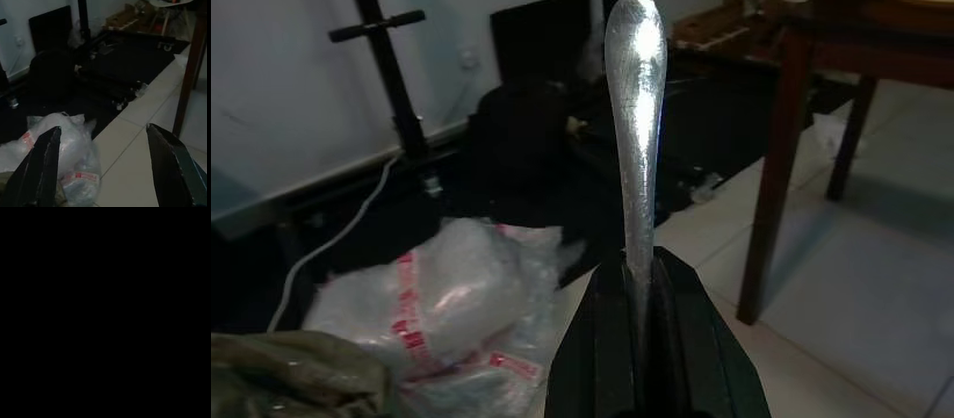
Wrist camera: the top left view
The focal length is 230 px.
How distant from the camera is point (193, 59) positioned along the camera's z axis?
0.936 metres

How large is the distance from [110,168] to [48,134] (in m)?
1.060

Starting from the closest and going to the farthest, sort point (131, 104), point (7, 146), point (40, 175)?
1. point (40, 175)
2. point (7, 146)
3. point (131, 104)

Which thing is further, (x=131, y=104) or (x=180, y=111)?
(x=131, y=104)

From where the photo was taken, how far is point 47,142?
9.2 cm

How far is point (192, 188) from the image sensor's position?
7.4 cm

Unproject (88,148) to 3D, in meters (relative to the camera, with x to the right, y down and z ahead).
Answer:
(-0.075, 0.226, 1.149)

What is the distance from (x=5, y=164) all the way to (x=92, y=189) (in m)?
0.380

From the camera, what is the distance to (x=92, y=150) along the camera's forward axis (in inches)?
47.31

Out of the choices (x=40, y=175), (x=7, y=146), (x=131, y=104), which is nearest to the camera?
(x=40, y=175)

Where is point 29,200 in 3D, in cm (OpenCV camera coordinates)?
(-2.2, 2.9, 6.6)

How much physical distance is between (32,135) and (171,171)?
98.0 cm

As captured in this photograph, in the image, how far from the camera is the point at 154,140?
106 mm

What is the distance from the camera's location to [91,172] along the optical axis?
3.451 ft

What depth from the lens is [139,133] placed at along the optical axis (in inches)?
50.54

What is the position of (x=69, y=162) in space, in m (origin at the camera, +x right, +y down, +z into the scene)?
(-0.137, 0.240, 0.927)

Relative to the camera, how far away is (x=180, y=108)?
108.8 cm

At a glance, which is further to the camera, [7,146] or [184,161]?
[7,146]

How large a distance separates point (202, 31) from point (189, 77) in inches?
7.68

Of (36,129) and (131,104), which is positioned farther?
(131,104)

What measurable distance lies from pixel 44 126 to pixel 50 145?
0.930 meters

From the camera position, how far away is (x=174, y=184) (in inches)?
3.26
